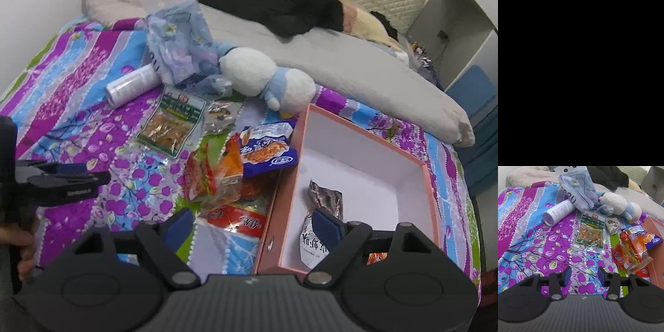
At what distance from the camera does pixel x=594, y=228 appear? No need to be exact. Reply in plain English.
That's 35 cm.
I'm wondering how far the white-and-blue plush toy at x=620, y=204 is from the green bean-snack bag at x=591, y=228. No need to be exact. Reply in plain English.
Best guess: 19 cm.
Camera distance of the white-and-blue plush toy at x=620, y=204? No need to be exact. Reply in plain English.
Close to 37 cm.
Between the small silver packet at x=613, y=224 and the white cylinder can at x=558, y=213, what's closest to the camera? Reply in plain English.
That would be the white cylinder can.
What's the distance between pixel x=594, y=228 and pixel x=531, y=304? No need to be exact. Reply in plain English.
About 33 cm.
